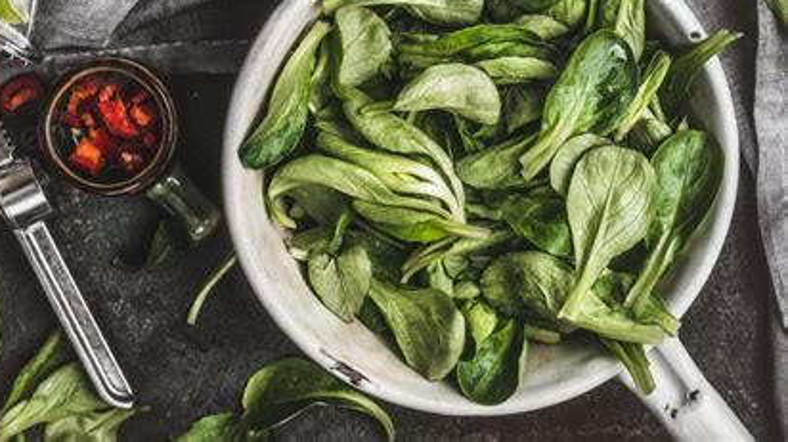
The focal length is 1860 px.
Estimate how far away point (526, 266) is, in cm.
63.3
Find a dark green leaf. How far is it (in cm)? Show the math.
Position in the image: (547, 295)
Edge pixels: (484, 270), (660, 339)
Apparent size = √((660 - 484)² + (339 - 270)²) = 189 px
True size ≈ 6.4 cm
Depth = focal length · true size / apparent size = 1860 · 6.4 / 189 = 63.0 cm
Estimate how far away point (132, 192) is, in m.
0.70
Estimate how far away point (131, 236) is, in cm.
71.5
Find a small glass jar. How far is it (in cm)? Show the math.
Position in the image: (152, 173)
Edge pixels: (60, 81), (215, 228)
Apparent size = √((215 - 60)² + (228 - 81)²) = 214 px
True size ≈ 8.0 cm
Depth = focal length · true size / apparent size = 1860 · 8.0 / 214 = 69.5 cm
